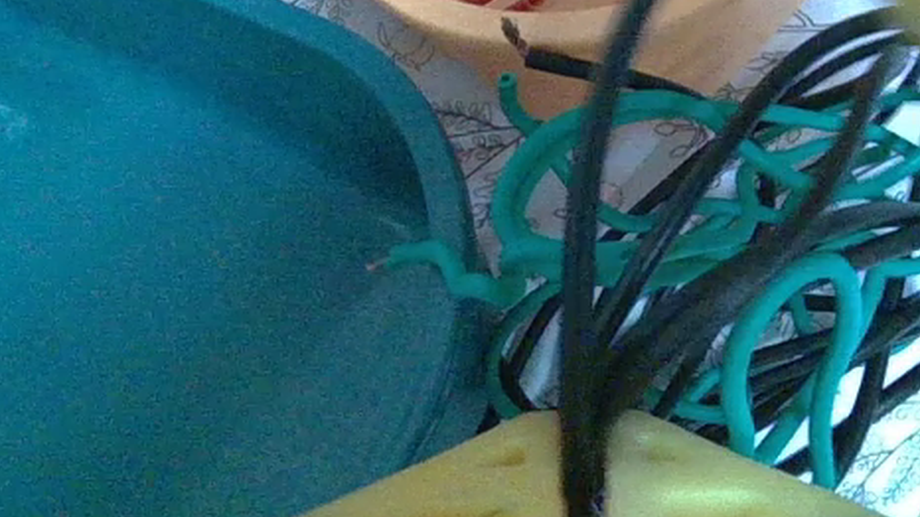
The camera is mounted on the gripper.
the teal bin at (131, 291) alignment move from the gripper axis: Left by 110 millimeters / down by 35 millimeters.
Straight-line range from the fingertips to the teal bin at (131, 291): 143 millimeters.
